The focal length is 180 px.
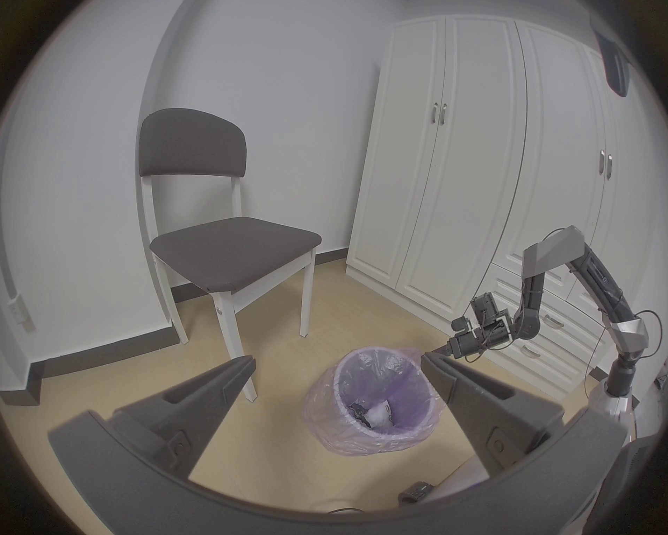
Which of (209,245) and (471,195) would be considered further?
(471,195)

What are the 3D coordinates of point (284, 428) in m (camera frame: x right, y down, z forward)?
(-0.140, 0.450, 0.391)

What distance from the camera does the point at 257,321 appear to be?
2.492ft

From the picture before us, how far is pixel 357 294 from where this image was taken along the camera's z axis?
1.09m

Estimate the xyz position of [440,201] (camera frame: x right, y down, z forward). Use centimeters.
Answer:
(49.7, -30.8, 74.3)

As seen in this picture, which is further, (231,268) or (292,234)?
(292,234)

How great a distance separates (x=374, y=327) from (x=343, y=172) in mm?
1008

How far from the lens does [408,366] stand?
40.4cm

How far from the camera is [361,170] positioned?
50.35 inches

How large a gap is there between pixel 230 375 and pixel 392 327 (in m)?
0.90

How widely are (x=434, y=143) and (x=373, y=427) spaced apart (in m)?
1.10

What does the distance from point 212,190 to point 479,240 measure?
119.8 centimetres

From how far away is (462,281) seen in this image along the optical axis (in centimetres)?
74.0

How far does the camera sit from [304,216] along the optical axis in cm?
111.3

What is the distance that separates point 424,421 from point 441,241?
0.75m

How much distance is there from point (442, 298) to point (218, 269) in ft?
3.09

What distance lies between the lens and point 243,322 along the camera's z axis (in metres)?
0.73

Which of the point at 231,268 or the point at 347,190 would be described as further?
the point at 347,190

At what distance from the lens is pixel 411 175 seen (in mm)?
807

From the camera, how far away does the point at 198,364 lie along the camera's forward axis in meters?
0.50

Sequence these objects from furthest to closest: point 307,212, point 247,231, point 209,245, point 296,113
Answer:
point 307,212 > point 296,113 > point 247,231 > point 209,245

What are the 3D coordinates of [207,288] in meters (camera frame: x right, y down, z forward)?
(-0.198, 0.033, 0.247)

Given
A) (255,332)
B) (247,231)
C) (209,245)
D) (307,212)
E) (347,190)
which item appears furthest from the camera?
(347,190)
